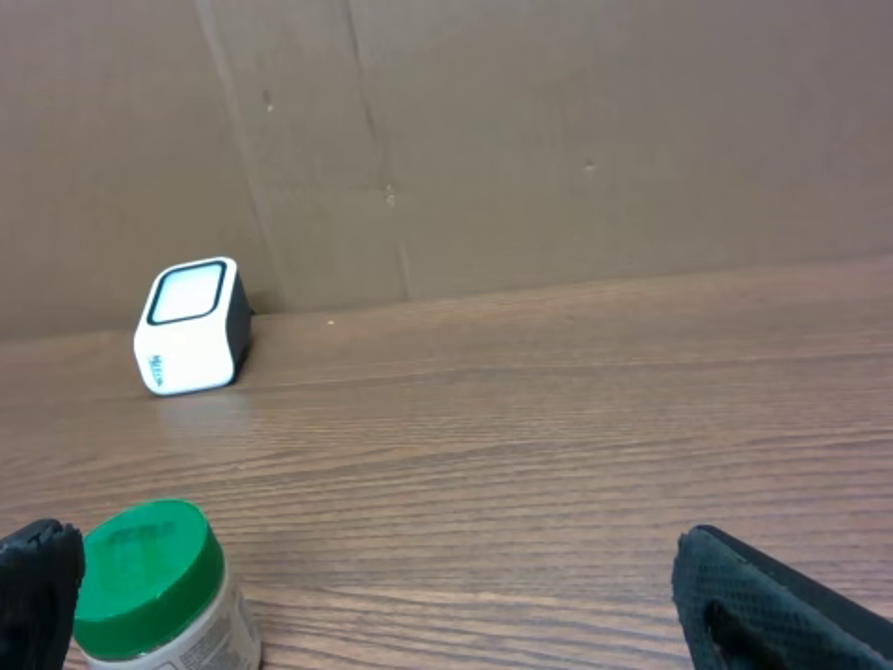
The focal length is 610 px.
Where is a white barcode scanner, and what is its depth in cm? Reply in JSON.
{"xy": [194, 324], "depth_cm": 55.2}
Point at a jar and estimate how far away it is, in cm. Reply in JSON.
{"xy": [164, 620], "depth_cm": 23.5}
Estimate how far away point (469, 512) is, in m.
0.359
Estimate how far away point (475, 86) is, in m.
0.551
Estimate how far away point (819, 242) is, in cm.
55.1
